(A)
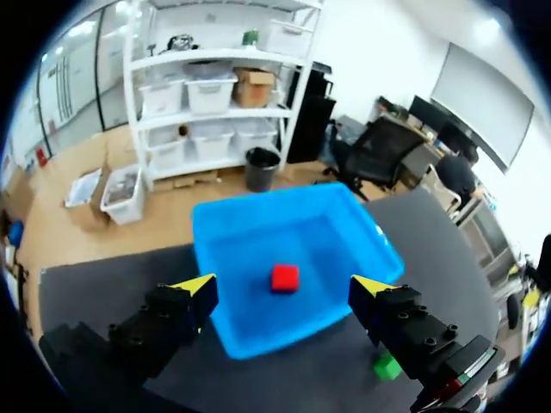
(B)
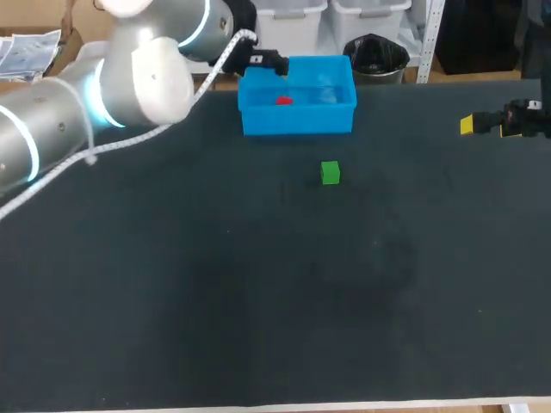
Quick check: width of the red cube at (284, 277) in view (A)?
3.3 centimetres
